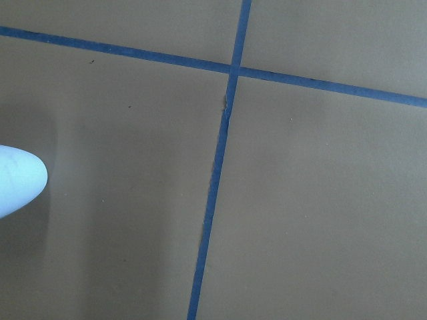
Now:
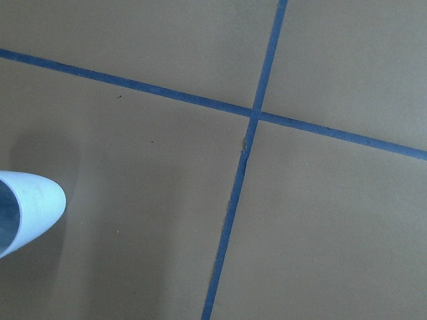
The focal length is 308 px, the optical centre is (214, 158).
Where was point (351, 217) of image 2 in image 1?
[340, 170]
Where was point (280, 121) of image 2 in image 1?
[261, 76]
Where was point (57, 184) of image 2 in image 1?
[35, 155]
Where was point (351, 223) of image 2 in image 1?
[341, 176]
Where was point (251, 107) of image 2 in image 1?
[229, 62]
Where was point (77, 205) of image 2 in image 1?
[59, 176]
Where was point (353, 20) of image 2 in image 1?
out of view
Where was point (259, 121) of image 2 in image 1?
[239, 77]
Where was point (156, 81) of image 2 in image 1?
[128, 42]
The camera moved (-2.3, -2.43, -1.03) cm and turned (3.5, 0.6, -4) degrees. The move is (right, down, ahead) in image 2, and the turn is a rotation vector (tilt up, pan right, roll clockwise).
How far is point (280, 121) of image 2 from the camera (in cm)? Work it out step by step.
In image 1: (261, 76)
Lens distortion: small
Corrected for the turn = (261, 76) rotated by (-3.5, -0.6, 4) degrees = (262, 99)
Disparity in y = 99 - 121 = -22 px
Pixels from centre = 99 - 158 = -59 px
Depth = (focal length * move down - pixels from centre * move ahead) / disparity = (308 * (-2.43) - (-59) * (-1.03)) / (-22) = (-748.44 - 60.77) / (-22) = -809.21 / (-22) = 36.8 cm
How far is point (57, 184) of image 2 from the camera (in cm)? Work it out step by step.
In image 1: (35, 155)
Lens distortion: small
Corrected for the turn = (35, 155) rotated by (-3.5, -0.6, 4) degrees = (31, 161)
Disparity in x = 31 - 57 = -26 px
Pixels from centre = 31 - 214 = -183 px
Depth = (focal length * move right - pixels from centre * move ahead) / disparity = (308 * (-2.3) - (-183) * (-1.03)) / (-26) = (-708.4 - 188.49) / (-26) = -896.89 / (-26) = 34.5 cm
